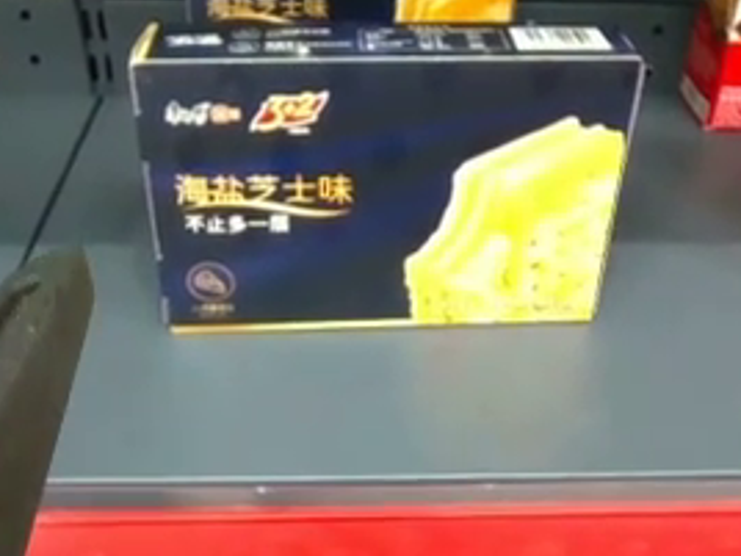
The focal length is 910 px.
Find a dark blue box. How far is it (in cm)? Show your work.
Pixel: (388, 159)
Edges: (147, 177), (620, 177)
Size in the image = 620 − 147 = 473 px
Real size ≈ 15.4 cm
Depth = focal length × real size / size in the image = 910 × 15.4 / 473 = 29.6 cm
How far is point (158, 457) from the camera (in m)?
0.278
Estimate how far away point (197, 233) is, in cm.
29.9
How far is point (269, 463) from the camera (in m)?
0.277
